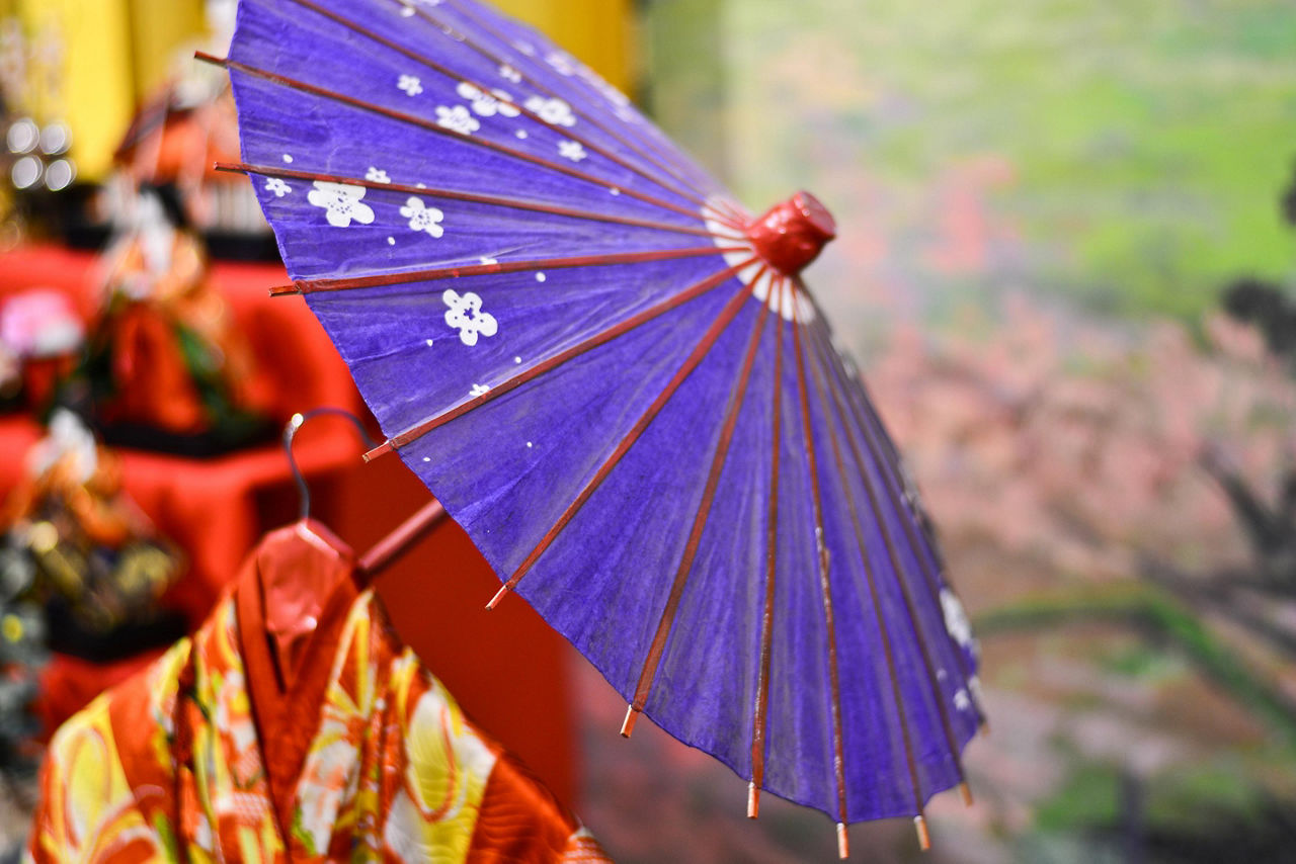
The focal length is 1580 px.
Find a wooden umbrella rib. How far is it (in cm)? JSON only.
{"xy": [770, 559], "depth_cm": 72.2}
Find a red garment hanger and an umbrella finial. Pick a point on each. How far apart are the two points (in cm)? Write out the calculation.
Red garment hanger: pixel (323, 550), depth ≈ 79.9 cm
Umbrella finial: pixel (792, 234), depth ≈ 74.4 cm
Gap across the image ≈ 27.9 cm
Depth gap = 79.9 − 74.4 = 5.5 cm
Total distance = √(gap across the image² + depth gap²) = √(27.9² + 5.5²) = 28.4 cm
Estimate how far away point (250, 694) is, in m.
0.808
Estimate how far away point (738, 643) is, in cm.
70.6
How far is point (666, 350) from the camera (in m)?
0.721
